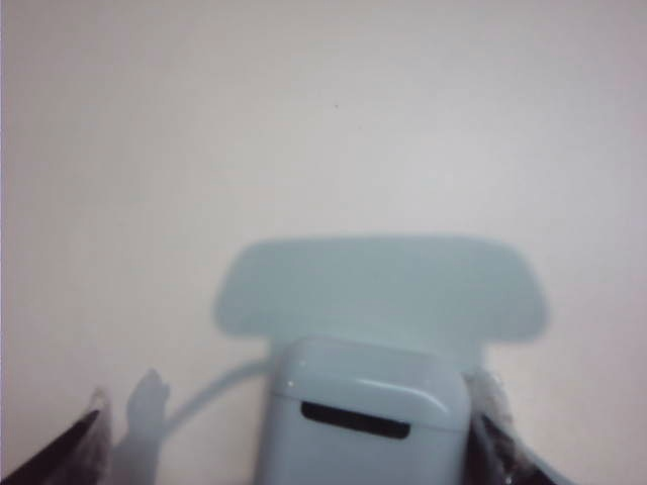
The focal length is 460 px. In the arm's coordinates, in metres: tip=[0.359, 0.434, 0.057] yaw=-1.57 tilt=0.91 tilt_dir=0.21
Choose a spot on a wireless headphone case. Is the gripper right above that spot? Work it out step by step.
Wireless headphone case: pixel (365, 419)
Going straight down, the gripper lands at: (286, 419)
Error right in the image ≈ 0.017 m
Error up in the image ≈ 0.000 m
Image right, in the arm's axes = (cos(yaw), sin(yaw)) = (cos(-1.57), sin(-1.57)) = (0.001, -1.000)
Image up, in the arm's axes = (-sin(yaw), cos(yaw)) = (1.000, 0.001)
Move = error right * image right + error up * image up = 0.017 * (0.001, -1.000) + 0.000 * (1.000, 0.001) = (0.000, -0.017) m
Target = tip + move = (0.359, 0.434) + (0.000, -0.017) = (0.359, 0.417) m
Length of the move = sqrt(0.000^2 + (-0.017)^2) = 0.017 m
Lined up (within 0.02 m)? 0.017 < 0.02, so yes
